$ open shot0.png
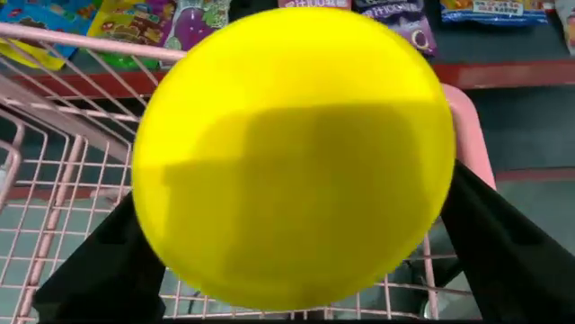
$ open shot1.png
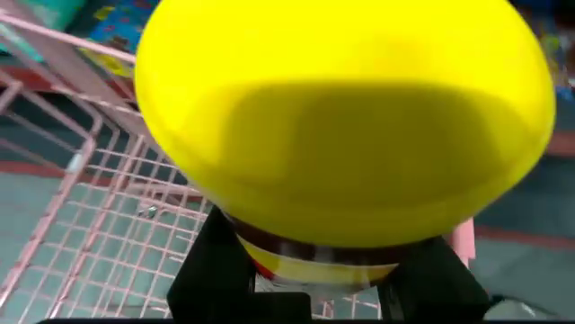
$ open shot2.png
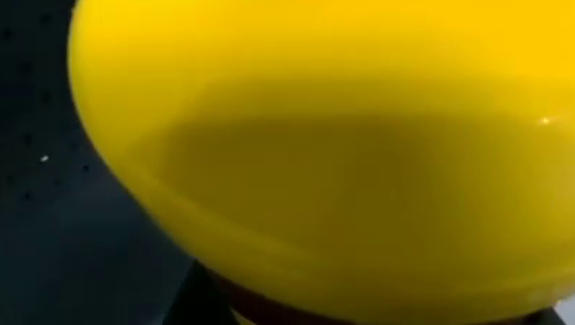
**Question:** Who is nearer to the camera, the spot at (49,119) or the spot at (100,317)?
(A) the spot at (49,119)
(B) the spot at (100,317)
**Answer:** B

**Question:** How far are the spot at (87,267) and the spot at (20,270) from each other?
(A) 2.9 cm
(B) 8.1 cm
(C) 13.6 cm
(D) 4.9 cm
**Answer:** D

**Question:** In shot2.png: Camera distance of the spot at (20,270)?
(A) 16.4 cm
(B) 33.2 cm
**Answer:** B

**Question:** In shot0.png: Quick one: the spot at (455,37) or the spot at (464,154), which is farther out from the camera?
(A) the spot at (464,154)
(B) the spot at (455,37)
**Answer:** B

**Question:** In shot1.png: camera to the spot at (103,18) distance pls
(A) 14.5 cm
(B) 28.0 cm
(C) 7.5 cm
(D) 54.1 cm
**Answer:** D

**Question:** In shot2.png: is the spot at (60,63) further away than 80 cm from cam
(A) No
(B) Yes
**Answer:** A

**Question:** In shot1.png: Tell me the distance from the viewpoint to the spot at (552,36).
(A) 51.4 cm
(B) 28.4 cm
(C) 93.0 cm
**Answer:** A

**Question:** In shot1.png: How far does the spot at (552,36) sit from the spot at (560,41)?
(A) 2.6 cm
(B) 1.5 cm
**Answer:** B

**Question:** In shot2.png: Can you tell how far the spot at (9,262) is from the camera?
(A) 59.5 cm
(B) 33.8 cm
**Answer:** B

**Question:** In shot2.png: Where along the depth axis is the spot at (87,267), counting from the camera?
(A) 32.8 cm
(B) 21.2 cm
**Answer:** A

